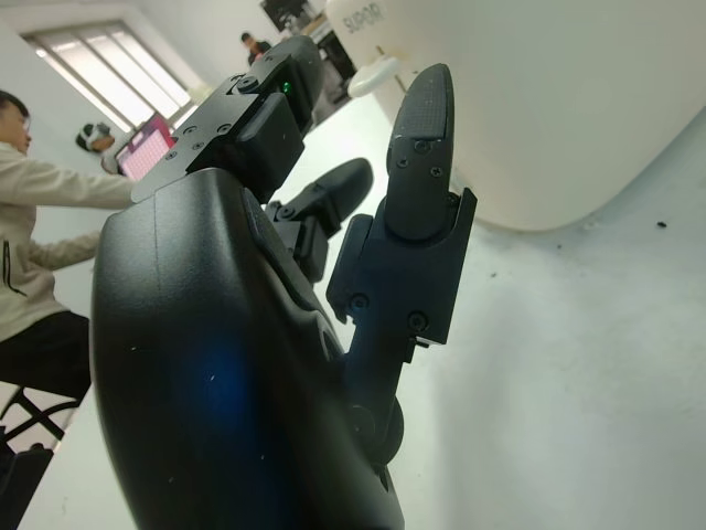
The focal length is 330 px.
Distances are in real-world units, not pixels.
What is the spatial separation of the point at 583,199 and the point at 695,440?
0.340 ft

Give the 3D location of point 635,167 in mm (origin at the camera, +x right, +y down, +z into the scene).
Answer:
(137, -42, 152)

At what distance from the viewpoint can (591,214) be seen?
0.17 m

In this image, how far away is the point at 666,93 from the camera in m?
0.14

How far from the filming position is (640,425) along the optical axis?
107 millimetres

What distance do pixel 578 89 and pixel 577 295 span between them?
0.284ft

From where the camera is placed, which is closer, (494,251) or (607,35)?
(607,35)

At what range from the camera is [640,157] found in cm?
15.0

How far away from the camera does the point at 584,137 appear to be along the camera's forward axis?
0.14m

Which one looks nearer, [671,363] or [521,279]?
[671,363]

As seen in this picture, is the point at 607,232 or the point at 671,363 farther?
the point at 607,232

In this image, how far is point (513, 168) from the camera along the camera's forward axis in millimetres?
152

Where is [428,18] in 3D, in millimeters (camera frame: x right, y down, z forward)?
(31, -89, 122)

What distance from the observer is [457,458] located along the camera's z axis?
13.6cm

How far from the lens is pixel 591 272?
149mm

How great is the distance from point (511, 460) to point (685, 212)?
12.9cm

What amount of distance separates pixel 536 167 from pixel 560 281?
5.5 cm

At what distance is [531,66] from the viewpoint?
0.13 meters

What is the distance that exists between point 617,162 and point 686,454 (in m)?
0.12

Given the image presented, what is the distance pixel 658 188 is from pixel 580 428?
0.391 feet

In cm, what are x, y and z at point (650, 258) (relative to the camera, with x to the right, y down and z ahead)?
(12.9, 0.1, 13.7)
